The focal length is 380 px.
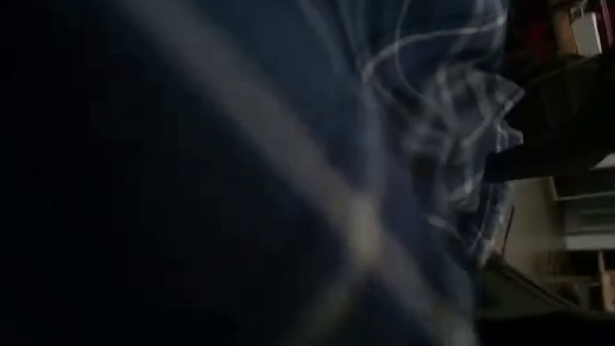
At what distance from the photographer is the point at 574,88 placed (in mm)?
289

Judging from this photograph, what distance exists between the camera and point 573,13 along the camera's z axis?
1.965m

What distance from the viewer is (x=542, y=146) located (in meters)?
0.162

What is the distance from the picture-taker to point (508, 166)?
0.547 feet

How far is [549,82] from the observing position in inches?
11.48

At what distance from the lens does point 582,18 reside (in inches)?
76.59

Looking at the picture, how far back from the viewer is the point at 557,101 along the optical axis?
0.295 m
